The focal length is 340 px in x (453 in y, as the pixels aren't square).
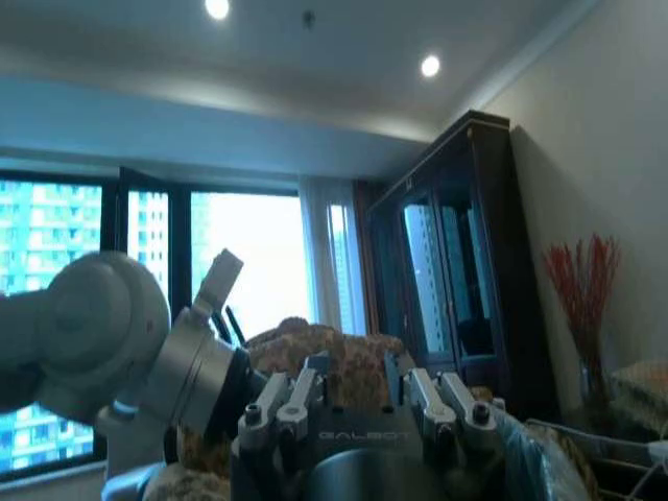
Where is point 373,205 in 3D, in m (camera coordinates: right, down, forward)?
(0.390, -0.416, 3.714)

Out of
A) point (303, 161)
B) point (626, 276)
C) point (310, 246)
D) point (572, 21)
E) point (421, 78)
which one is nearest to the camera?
point (626, 276)

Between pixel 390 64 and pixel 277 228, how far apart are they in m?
1.833

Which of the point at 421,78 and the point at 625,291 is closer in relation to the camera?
the point at 625,291

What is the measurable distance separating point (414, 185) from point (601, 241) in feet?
4.639

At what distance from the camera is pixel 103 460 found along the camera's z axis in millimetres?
2701

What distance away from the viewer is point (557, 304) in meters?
2.314

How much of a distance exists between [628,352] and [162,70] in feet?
10.467

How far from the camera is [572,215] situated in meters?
2.216

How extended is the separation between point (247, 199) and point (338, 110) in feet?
4.613

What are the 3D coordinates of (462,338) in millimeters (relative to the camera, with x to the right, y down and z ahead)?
(948, 469, 2560)

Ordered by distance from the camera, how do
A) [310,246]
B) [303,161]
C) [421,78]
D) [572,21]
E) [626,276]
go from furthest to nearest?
[310,246] > [303,161] > [421,78] > [572,21] > [626,276]

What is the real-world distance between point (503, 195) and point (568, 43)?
83.3cm

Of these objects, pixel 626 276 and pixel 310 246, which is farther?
pixel 310 246

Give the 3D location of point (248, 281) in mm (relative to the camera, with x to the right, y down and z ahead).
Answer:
(-920, 198, 3533)

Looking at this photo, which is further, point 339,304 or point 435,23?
point 339,304

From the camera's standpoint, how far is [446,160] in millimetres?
2680

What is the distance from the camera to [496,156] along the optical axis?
249.2 centimetres

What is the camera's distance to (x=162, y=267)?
317.6 cm

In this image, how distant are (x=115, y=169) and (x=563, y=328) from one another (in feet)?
12.328

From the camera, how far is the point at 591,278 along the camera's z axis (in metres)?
2.021

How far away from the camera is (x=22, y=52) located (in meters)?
1.999

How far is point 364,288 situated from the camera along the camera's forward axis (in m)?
3.768
